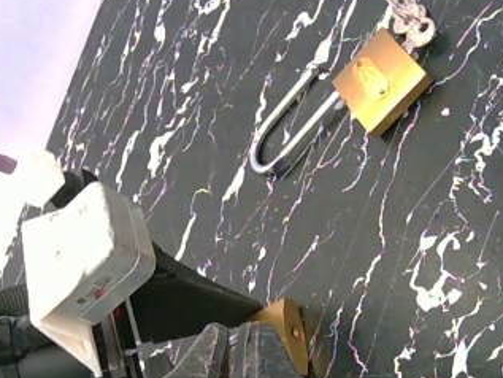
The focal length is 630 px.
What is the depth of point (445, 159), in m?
0.331
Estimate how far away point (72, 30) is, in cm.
74.9
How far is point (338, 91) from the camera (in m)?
0.382
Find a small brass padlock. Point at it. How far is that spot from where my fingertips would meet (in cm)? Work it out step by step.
Where the fingertips would meet: pixel (235, 333), depth: about 14.9 cm
Small brass padlock: pixel (383, 81), depth: about 35.5 cm
Ahead = object depth - fingertip depth = 35.5 - 14.9 = 20.6 cm
Right of the fingertips: about 7.3 cm
Down from the fingertips: about -12.0 cm
Distance = sqrt(ahead^2 + right^2 + down^2) = sqrt(20.6^2 + 7.3^2 + (-12.0)^2) = 24.9 cm
